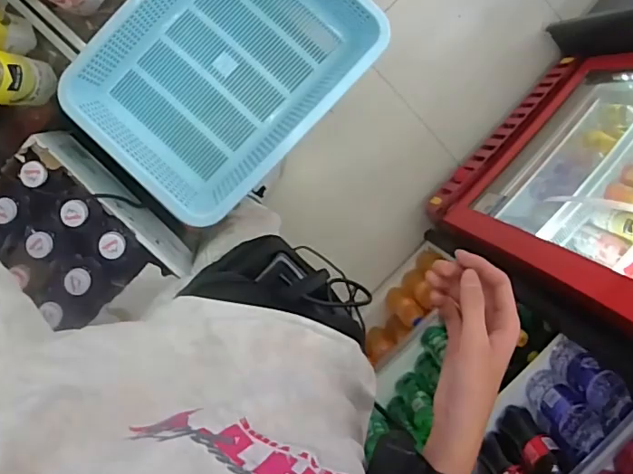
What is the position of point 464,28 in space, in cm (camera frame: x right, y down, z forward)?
(45.1, -59.0, 149.8)

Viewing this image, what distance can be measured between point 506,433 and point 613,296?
0.291 meters

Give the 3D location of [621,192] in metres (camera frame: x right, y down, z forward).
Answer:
(0.676, -0.096, 1.085)

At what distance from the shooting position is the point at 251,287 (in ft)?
1.776

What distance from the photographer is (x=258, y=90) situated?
2.310ft

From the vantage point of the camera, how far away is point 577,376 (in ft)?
2.667

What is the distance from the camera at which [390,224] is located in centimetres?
157.5

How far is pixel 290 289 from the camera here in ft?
1.824

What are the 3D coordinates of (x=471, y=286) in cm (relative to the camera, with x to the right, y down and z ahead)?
(13.6, 4.1, 47.0)

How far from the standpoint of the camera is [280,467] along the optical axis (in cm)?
29.3

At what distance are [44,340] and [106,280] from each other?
0.404 metres

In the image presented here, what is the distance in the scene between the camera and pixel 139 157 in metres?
0.641

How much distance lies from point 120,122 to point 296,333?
35.3 cm

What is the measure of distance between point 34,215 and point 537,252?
0.852m

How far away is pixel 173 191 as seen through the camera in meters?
0.655

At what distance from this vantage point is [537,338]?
39.11 inches
